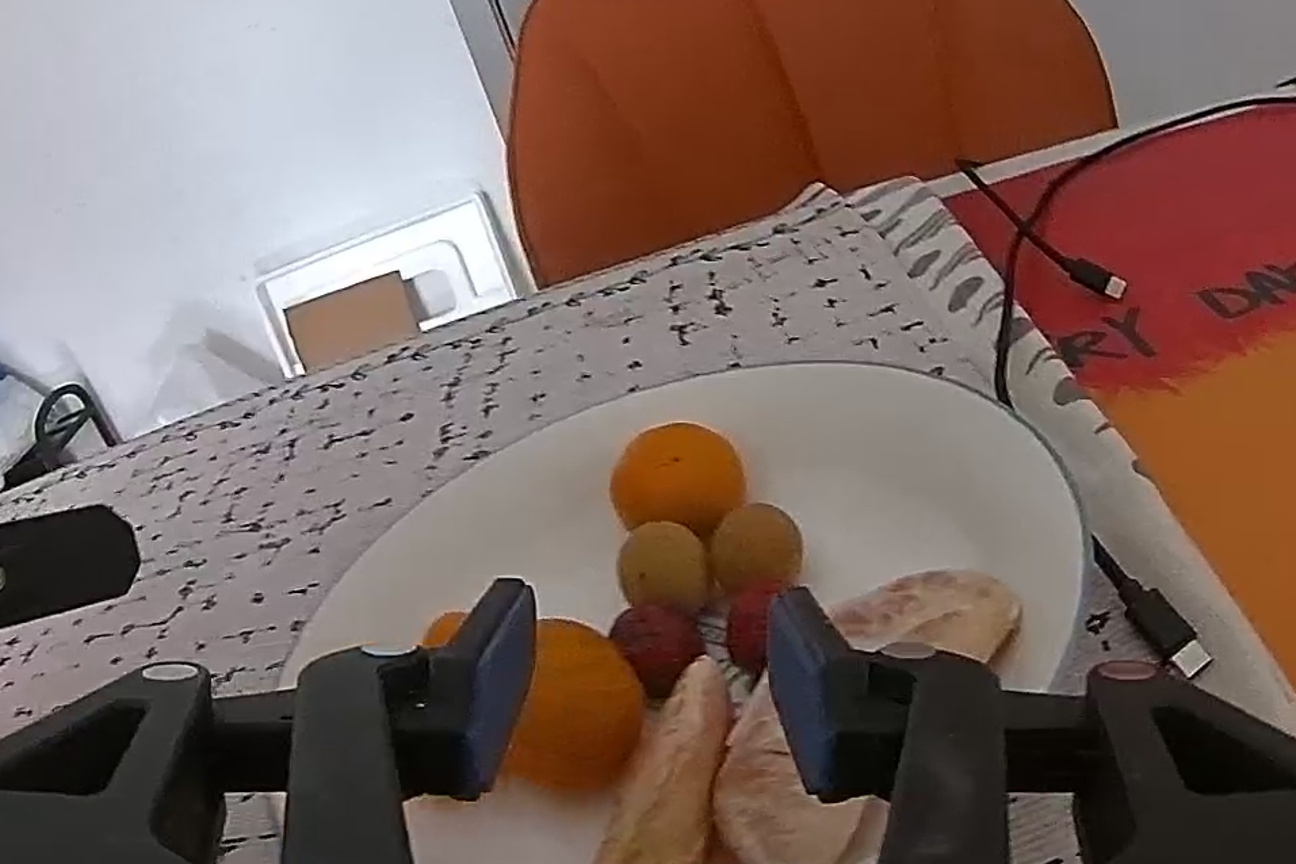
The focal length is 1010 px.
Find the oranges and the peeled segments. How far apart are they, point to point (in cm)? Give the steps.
Oranges: pixel (676, 476), depth ≈ 28.7 cm
Peeled segments: pixel (929, 615), depth ≈ 21.4 cm
Gap in the image plane ≈ 5.9 cm
Depth gap = 28.7 - 21.4 = 7.3 cm
Total distance = sqrt(gap in the image plane^2 + depth gap^2) = sqrt(5.9^2 + 7.3^2) = 9.4 cm
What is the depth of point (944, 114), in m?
0.774
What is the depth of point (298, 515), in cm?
41.4
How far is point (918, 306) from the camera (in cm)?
39.4
